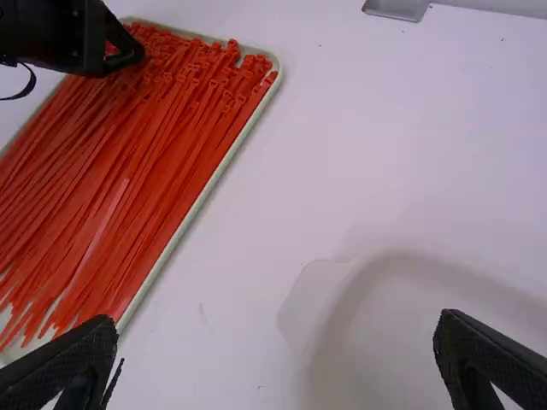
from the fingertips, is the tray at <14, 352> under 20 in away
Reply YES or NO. YES
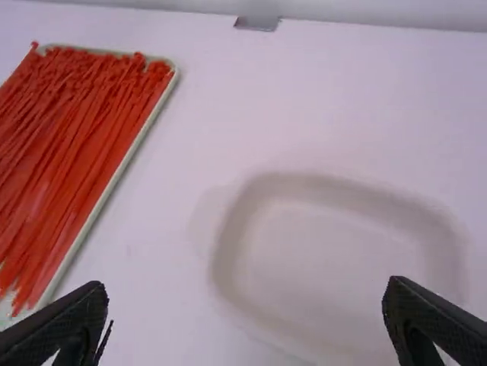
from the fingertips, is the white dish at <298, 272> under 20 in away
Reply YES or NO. YES
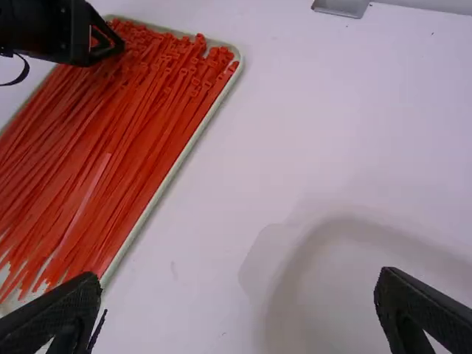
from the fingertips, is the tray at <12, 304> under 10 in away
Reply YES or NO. NO
